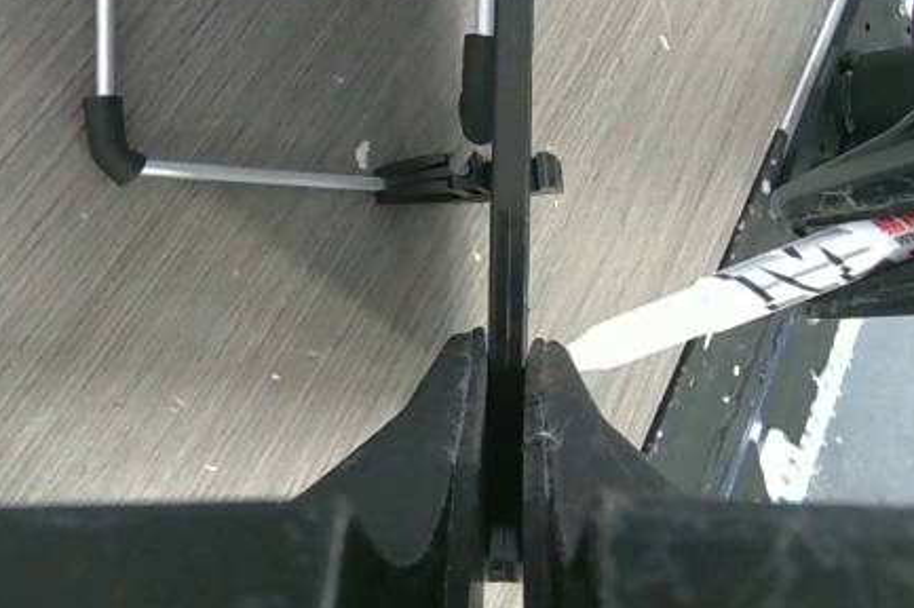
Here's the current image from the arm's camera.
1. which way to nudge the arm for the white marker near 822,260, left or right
right
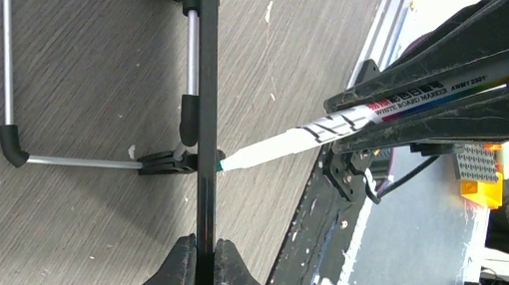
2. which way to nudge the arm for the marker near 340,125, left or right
right
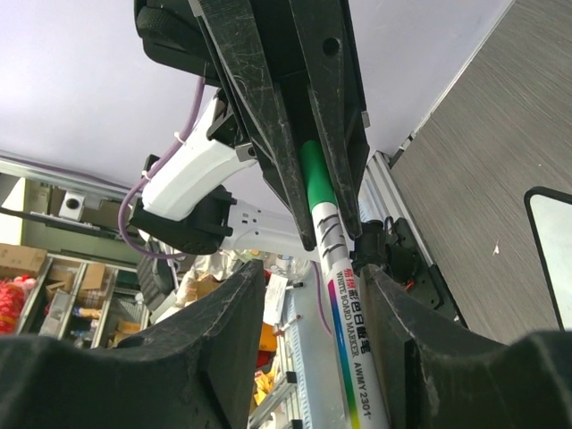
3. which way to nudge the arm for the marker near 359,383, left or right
right
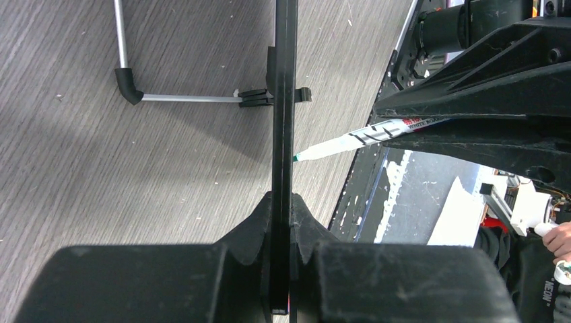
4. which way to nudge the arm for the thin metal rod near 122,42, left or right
left
